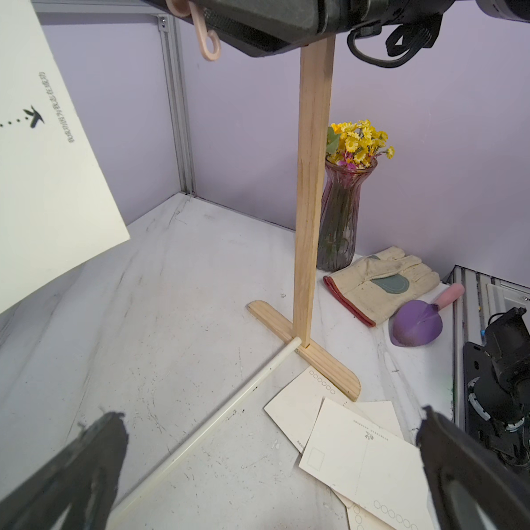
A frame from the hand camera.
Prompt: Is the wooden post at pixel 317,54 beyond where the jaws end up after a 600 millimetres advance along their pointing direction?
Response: no

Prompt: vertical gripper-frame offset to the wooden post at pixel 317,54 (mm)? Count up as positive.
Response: 120

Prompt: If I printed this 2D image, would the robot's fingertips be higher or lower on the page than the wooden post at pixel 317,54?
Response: lower

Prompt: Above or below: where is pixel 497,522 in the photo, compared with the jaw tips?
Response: below

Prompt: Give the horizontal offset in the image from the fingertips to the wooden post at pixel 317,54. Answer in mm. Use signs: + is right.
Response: 34

